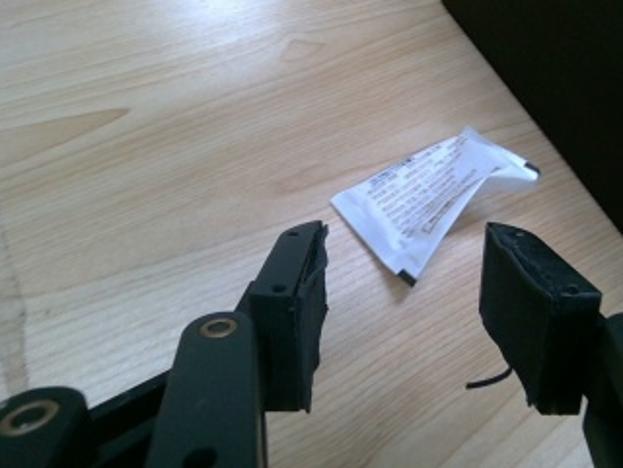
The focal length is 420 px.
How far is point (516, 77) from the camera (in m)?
0.184
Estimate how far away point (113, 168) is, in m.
0.145
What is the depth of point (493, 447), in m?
0.130
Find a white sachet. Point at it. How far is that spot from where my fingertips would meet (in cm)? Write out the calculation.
Where the fingertips would meet: pixel (406, 258), depth: about 11.2 cm
White sachet: pixel (423, 199), depth: about 15.7 cm
Forward = object depth - fingertip depth = 15.7 - 11.2 = 4.5 cm
Right of the fingertips: about 1.1 cm
Down from the fingertips: about -1.9 cm
Straight-line distance = sqrt(forward^2 + right^2 + down^2) = sqrt(4.5^2 + 1.1^2 + (-1.9)^2) = 5.0 cm
